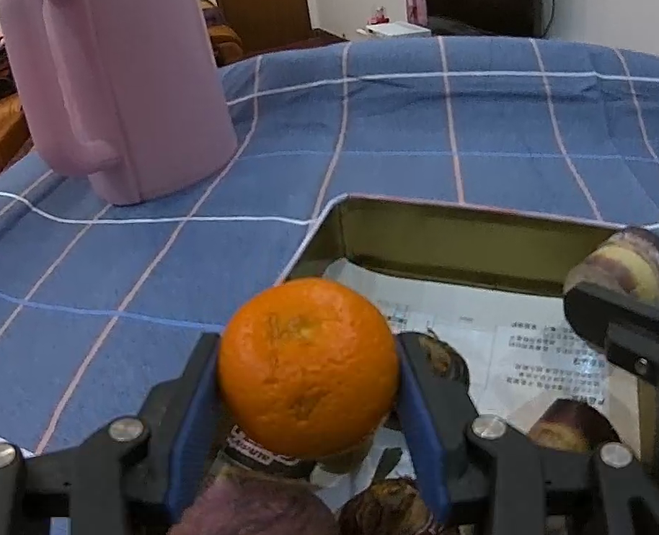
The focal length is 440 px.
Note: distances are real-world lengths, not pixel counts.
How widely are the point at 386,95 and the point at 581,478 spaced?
0.344 m

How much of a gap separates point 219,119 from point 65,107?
0.452 ft

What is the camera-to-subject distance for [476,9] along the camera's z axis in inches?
59.74

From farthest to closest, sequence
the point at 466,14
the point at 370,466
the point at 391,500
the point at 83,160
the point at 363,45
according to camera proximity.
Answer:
the point at 466,14 → the point at 363,45 → the point at 83,160 → the point at 370,466 → the point at 391,500

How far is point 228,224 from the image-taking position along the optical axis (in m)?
0.273

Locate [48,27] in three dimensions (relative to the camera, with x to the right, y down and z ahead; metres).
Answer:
(-0.191, -0.161, 0.221)

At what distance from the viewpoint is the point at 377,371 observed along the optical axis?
97 millimetres

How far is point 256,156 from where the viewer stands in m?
0.348

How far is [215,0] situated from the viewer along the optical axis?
3449mm

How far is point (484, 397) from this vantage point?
0.162m

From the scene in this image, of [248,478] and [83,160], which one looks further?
[83,160]

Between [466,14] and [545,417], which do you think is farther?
[466,14]

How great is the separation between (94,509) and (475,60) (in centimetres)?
39.3

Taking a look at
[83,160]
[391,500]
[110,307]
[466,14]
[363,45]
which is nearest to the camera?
[391,500]

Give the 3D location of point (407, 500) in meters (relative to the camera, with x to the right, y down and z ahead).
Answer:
(0.023, 0.068, 0.115)

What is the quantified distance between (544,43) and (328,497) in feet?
1.299

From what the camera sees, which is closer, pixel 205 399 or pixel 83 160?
pixel 205 399

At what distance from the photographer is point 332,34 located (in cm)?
368.3

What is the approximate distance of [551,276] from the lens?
18.9 centimetres

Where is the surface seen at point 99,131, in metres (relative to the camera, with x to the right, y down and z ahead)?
(-0.165, -0.096, 0.275)

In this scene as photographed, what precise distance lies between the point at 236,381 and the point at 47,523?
0.178 ft

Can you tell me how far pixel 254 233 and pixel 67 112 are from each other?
5.73 inches

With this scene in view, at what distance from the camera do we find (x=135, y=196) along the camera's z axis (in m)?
0.312
